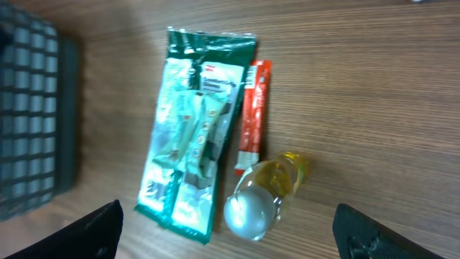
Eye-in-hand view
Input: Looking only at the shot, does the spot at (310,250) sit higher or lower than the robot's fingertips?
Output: lower
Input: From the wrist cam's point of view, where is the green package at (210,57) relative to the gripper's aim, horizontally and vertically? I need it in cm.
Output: left: 2.6 cm, then up: 2.6 cm
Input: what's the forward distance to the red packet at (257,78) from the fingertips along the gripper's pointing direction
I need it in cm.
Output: ~23.3 cm
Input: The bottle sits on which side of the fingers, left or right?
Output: right
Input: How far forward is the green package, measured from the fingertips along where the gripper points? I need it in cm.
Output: ~26.9 cm
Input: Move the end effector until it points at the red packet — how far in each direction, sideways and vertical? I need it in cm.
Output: right: 3.8 cm, then up: 0.4 cm
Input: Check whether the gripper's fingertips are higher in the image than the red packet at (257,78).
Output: no
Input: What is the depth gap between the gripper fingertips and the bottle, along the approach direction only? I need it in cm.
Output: ~4.5 cm
